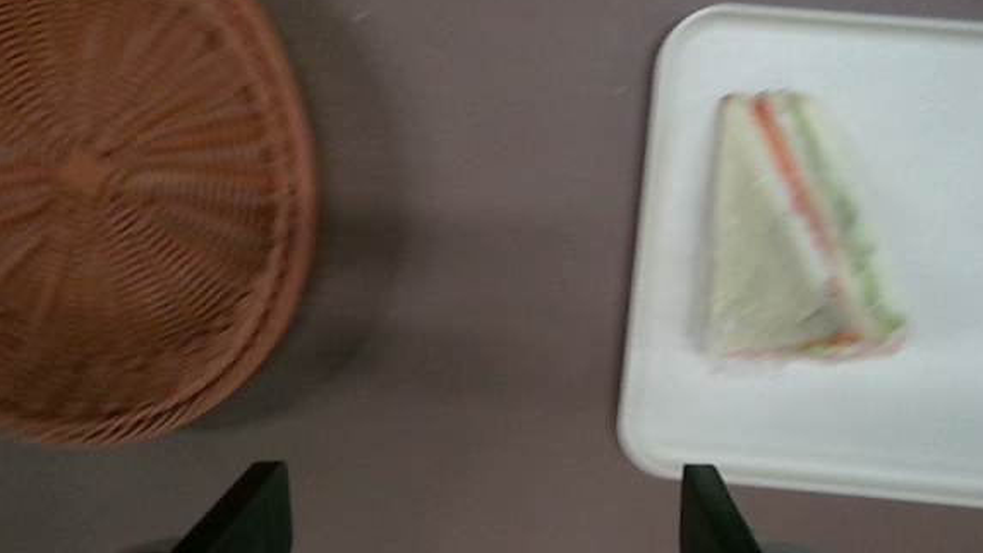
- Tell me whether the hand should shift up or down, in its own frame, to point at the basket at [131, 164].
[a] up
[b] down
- [a] up
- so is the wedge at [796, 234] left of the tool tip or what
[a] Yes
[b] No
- [b] No
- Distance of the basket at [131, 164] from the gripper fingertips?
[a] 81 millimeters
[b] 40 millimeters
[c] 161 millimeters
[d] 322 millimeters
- [d] 322 millimeters
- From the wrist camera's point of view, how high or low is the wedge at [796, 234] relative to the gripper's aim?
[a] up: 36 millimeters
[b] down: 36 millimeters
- [a] up: 36 millimeters
